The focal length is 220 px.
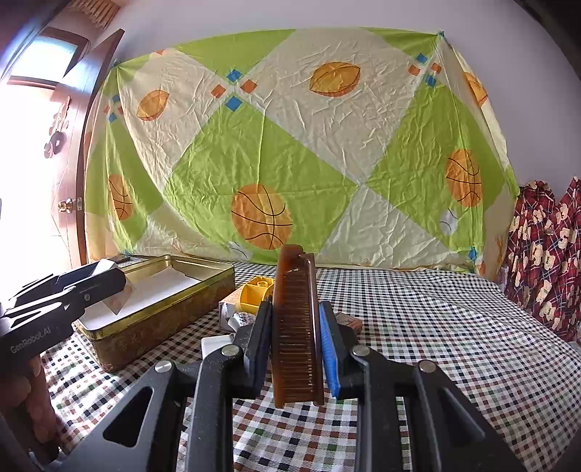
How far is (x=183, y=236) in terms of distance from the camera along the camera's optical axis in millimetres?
589

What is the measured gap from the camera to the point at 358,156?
47.5 cm

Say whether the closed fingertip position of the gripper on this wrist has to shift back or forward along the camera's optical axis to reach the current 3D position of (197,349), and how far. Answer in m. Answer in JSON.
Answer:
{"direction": "forward", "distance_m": 0.092}

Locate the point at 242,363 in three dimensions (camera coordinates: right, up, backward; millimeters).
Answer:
(-19, -43, -74)

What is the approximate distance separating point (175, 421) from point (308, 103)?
59.2cm

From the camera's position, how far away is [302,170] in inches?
19.54

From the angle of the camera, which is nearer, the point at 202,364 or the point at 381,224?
the point at 202,364

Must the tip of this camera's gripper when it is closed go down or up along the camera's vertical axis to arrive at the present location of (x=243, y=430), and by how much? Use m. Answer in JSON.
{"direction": "down", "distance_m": 0.099}

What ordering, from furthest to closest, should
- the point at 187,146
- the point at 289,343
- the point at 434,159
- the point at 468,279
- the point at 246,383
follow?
the point at 187,146, the point at 434,159, the point at 468,279, the point at 289,343, the point at 246,383

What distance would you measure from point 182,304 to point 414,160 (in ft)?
1.852

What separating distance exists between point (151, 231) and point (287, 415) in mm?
649

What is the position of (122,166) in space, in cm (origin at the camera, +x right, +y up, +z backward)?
(-56.5, 27.8, -54.2)

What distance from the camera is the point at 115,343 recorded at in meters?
0.158

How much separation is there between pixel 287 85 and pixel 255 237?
0.406 meters

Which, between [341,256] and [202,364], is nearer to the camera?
[202,364]

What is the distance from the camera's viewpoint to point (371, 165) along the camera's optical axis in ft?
1.560

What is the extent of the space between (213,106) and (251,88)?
0.372 ft

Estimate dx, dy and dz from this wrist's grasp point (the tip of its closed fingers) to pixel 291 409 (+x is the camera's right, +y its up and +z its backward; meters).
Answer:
(-0.002, -0.095, -0.021)

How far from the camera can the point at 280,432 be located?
12.5 cm

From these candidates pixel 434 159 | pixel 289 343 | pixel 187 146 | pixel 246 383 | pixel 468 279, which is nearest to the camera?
pixel 246 383

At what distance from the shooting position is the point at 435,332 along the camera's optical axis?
0.248 meters

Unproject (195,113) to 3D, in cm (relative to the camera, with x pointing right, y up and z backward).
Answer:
(-27.0, 37.6, -49.0)

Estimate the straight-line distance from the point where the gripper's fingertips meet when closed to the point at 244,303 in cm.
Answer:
13.4

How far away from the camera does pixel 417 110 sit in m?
0.429

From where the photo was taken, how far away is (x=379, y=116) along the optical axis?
0.449m

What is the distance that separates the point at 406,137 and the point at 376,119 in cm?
8.7

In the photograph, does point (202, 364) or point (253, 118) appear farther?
point (253, 118)
